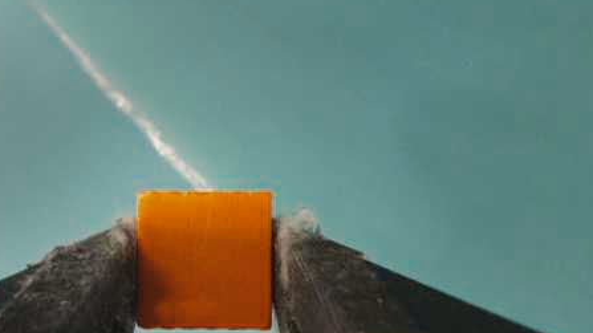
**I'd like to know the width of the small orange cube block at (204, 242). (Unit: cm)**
2.2

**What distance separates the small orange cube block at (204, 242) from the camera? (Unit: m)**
0.141

